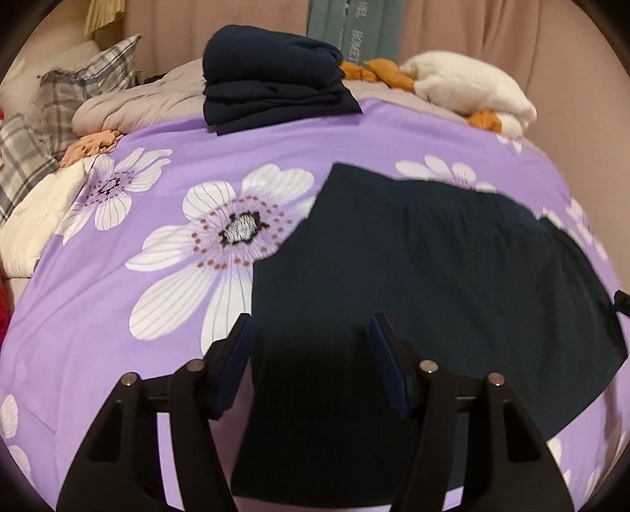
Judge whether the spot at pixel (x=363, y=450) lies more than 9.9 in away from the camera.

No

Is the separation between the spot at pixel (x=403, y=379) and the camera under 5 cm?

No

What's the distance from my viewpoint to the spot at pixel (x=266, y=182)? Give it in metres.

0.293 m

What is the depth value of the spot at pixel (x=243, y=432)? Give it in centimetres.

11.1 cm

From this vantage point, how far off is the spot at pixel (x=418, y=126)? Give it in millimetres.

447 mm

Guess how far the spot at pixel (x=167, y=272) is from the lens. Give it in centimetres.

19.9 cm

